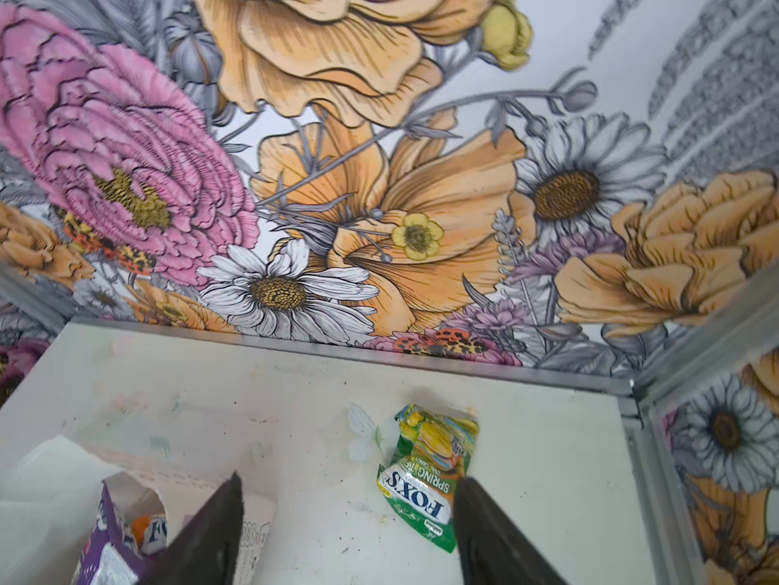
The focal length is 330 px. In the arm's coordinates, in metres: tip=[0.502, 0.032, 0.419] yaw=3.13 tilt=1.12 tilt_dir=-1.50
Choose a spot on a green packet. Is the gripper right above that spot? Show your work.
Green packet: at (417, 484)
Spot straight below the gripper: (402, 556)
Gap right in the picture: about 0.028 m
Gap up in the picture: about 0.067 m
Picture right, in the arm's axes = (cos(yaw), sin(yaw)) = (cos(3.13), sin(3.13)) = (-1.000, 0.012)
Picture up, in the arm's axes = (-sin(yaw), cos(yaw)) = (-0.012, -1.000)
Move = gap right * picture right + gap up * picture up = 0.028 * (-1.000, 0.012) + 0.067 * (-0.012, -1.000) = (-0.029, -0.067) m
Target = tip + move = (0.502, 0.032) + (-0.029, -0.067) = (0.473, -0.035) m
Length of the move = sqrt((-0.029)^2 + (-0.067)^2) = 0.073 m
Lined up (within 0.02 m)? 0.073 >= 0.02, so no
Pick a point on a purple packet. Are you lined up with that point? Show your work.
Purple packet: at (112, 563)
Spot straight below the gripper: (402, 556)
Gap right in the picture: about -0.241 m
Gap up in the picture: about -0.008 m
Picture right, in the arm's axes = (cos(yaw), sin(yaw)) = (cos(3.13), sin(3.13)) = (-1.000, 0.012)
Picture up, in the arm's axes = (-sin(yaw), cos(yaw)) = (-0.012, -1.000)
Move = gap right * picture right + gap up * picture up = -0.241 * (-1.000, 0.012) + (-0.008) * (-0.012, -1.000) = (0.241, 0.005) m
Target = tip + move = (0.502, 0.032) + (0.241, 0.005) = (0.743, 0.037) m
Length of the move = sqrt(0.241^2 + 0.005^2) = 0.241 m
Lined up (within 0.02 m)? 0.241 >= 0.02, so no
